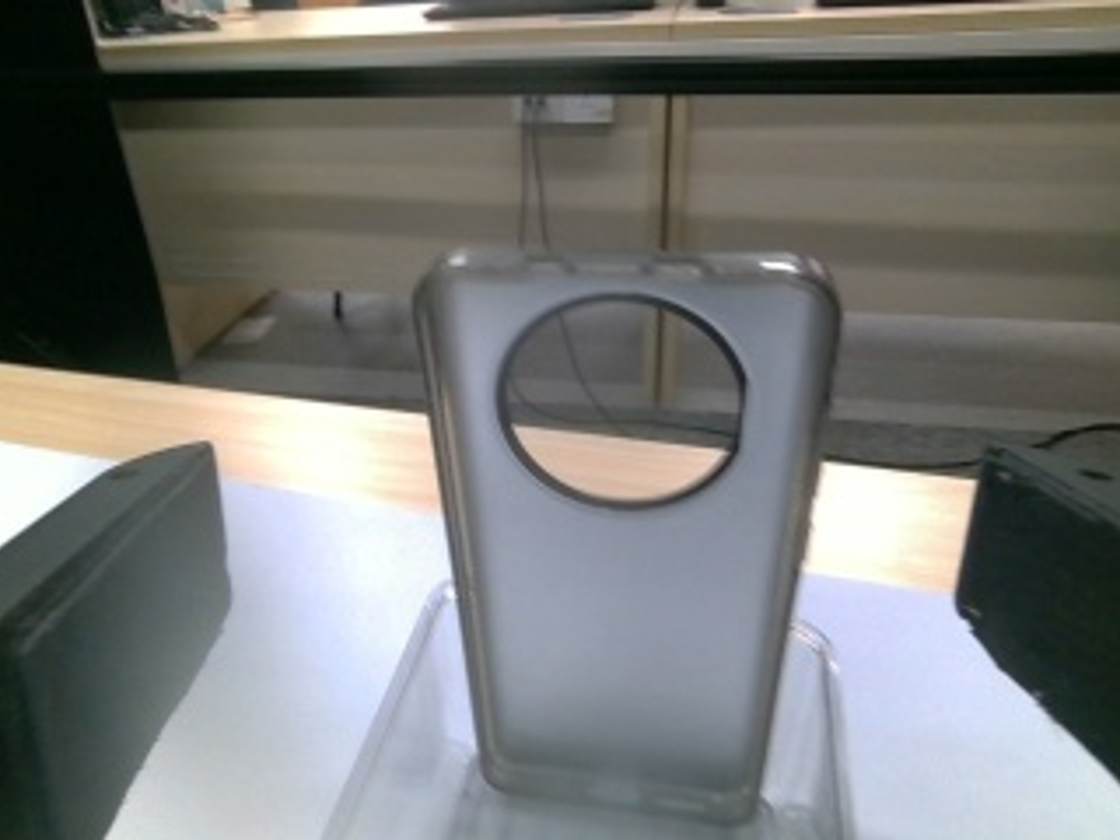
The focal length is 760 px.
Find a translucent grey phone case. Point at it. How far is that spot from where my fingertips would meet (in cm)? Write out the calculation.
Where the fingertips would meet: pixel (580, 463), depth ≈ 11.2 cm
Translucent grey phone case: pixel (628, 600), depth ≈ 18.5 cm
Forward = object depth − fingertip depth = 18.5 − 11.2 = 7.3 cm
Right of the fingertips ≈ 1.7 cm
Down from the fingertips ≈ 3.8 cm
Straight-line distance = √(forward² + right² + down²) = √(7.3² + 1.7² + 3.8²) = 8.4 cm
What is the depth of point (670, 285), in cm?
13.9
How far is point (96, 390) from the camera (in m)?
0.49
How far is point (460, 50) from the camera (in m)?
1.01
